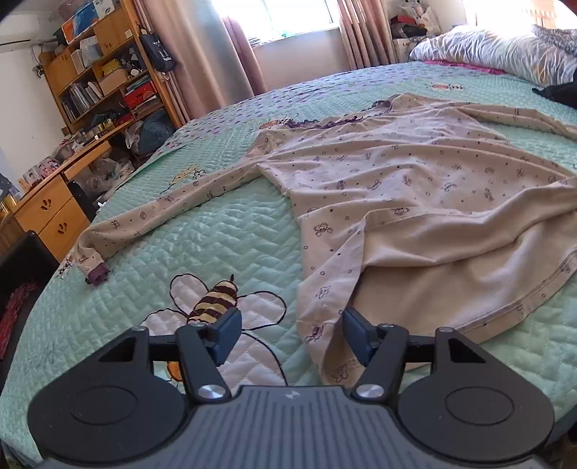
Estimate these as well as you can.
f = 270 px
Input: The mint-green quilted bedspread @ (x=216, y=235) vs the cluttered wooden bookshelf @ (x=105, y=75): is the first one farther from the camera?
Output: no
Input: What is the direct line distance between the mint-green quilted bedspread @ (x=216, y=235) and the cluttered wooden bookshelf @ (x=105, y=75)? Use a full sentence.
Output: The straight-line distance between the mint-green quilted bedspread @ (x=216, y=235) and the cluttered wooden bookshelf @ (x=105, y=75) is 243.5 centimetres.
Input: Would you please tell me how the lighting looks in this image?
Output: The room is lit by soft daylight, and the window is very bright.
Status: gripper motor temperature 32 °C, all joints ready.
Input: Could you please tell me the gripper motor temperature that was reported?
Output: 32 °C
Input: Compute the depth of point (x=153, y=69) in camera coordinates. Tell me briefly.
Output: The camera sees point (x=153, y=69) at a depth of 159.2 centimetres.
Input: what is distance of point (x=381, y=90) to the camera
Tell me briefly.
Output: The range from the camera to point (x=381, y=90) is 74.2 centimetres.
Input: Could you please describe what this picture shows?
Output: A patterned, light-coloured garment with long ties is spread out on a green quilted bedspread in a bedroom, with a wooden shelf and a curtained window behind it and dark gripper jaws in the foreground.
